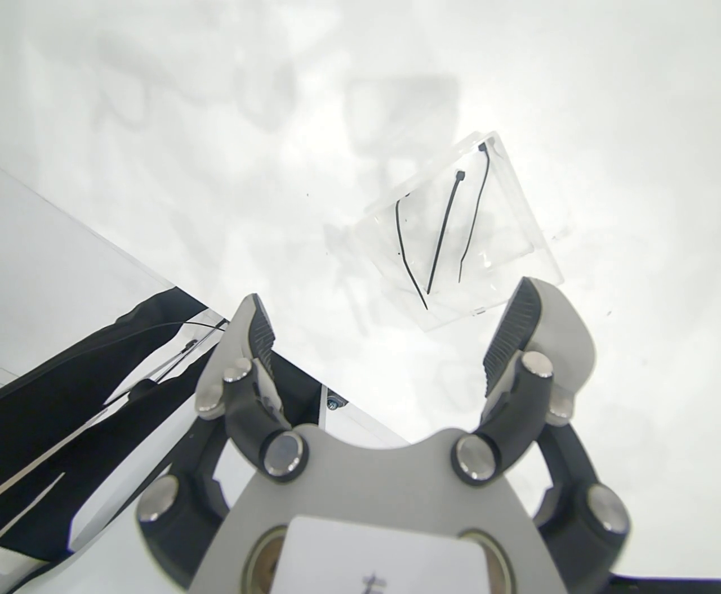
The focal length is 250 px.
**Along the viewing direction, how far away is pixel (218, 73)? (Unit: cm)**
16.1 centimetres

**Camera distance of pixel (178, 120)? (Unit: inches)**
7.1 inches

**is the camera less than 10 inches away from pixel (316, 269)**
Yes

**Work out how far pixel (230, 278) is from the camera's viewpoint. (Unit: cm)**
24.8 centimetres

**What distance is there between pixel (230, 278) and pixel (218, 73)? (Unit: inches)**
6.5 inches

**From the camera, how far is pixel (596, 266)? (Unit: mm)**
171 millimetres

